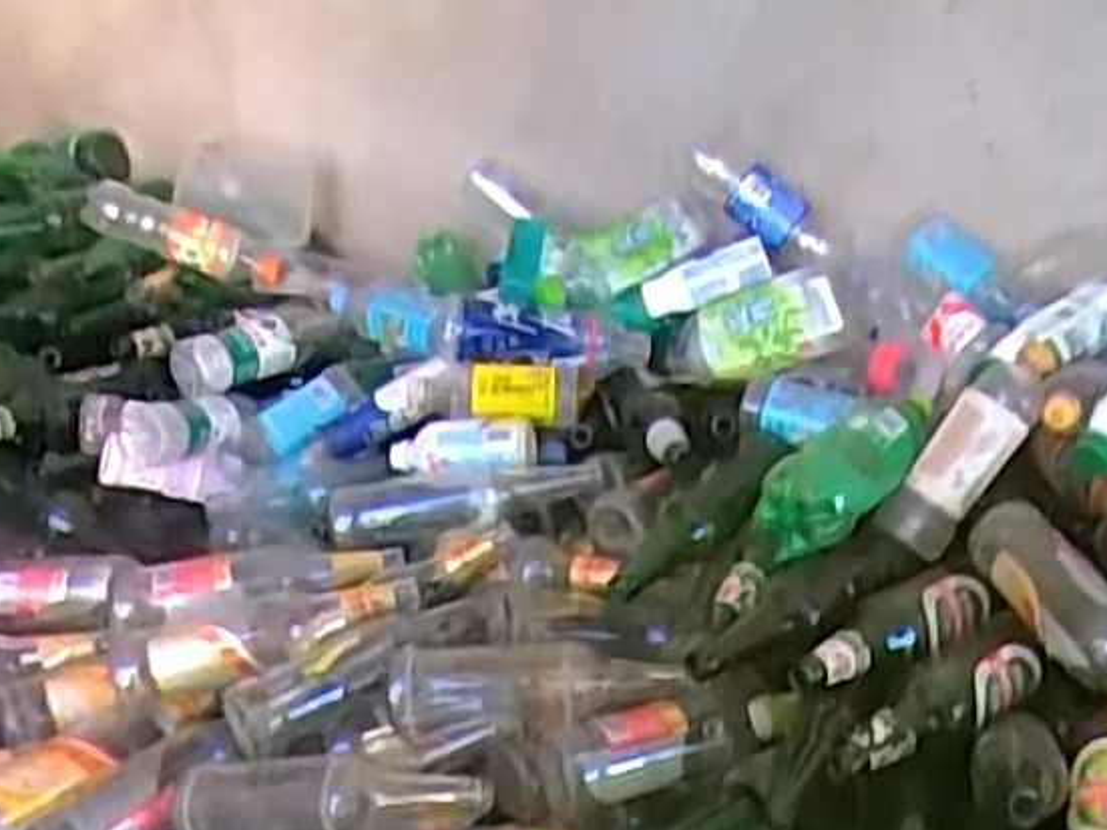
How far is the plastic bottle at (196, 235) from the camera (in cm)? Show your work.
Edge pixels: (84, 198), (284, 275)
Actual size ≈ 24.6 cm
Size in the image = √((284 - 84)² + (275 - 198)²) = 214 px
Focal length ≈ 1320 px
Depth = focal length × actual size / size in the image = 1320 × 24.6 / 214 = 151.7 cm
